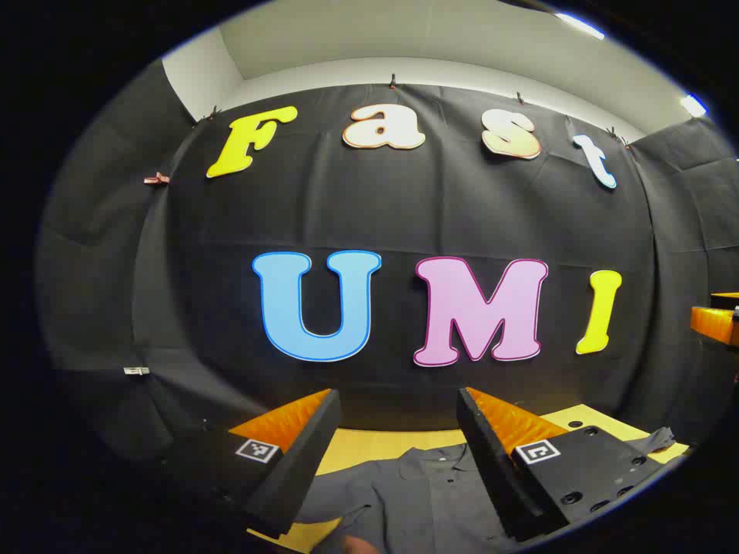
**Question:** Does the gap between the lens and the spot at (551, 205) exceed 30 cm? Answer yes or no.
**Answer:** Yes

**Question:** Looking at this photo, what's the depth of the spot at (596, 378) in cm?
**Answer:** 50.3 cm

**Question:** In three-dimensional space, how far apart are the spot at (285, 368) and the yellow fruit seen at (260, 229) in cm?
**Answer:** This image doesn't seem to have a yellow fruit in it.

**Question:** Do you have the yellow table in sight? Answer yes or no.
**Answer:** Yes

